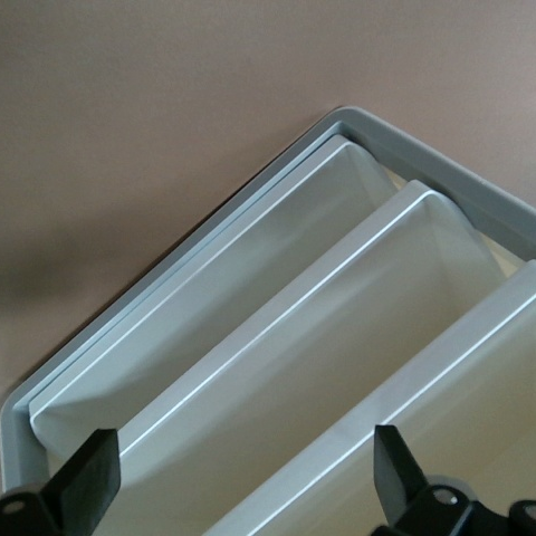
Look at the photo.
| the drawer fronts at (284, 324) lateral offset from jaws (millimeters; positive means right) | 14 |
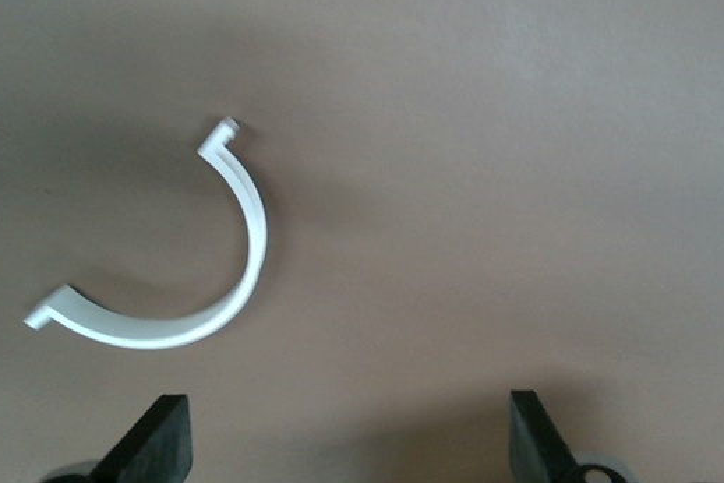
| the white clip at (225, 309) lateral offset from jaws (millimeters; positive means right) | -102 |
